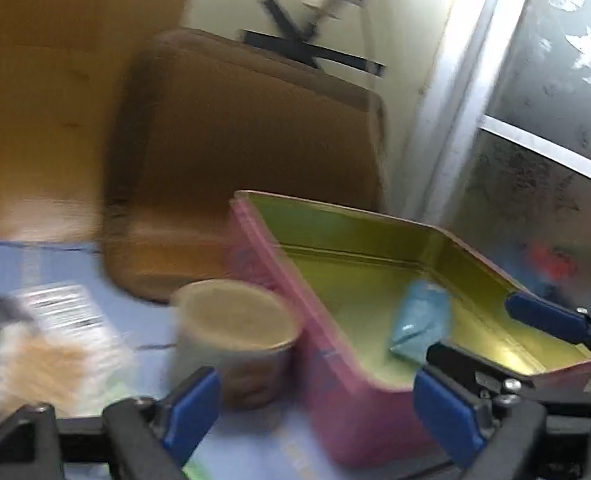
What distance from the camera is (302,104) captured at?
55.7cm

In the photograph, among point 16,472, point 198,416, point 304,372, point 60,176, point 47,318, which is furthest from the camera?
point 60,176

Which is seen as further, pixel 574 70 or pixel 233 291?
pixel 574 70

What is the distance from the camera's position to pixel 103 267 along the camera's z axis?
419mm

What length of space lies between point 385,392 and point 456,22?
640 mm

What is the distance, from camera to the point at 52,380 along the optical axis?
0.717 feet

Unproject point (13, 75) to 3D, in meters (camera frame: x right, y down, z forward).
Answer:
(-0.293, -0.173, 0.394)

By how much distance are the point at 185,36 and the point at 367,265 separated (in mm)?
361

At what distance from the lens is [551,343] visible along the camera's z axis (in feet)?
1.46

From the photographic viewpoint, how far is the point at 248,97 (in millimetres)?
520

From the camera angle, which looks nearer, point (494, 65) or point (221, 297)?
point (221, 297)

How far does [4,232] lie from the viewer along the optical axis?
41.9 centimetres

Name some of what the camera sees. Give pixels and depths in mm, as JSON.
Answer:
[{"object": "blue pouch", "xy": [417, 318], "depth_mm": 428}, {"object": "pink tin", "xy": [357, 389], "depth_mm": 253}]

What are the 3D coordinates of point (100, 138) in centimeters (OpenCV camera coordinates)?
(-21.9, -11.4, 47.9)

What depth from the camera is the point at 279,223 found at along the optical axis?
1.724 ft

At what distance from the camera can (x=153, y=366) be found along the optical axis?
0.31 metres

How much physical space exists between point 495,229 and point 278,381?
0.49 meters

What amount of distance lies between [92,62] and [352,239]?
0.37 meters
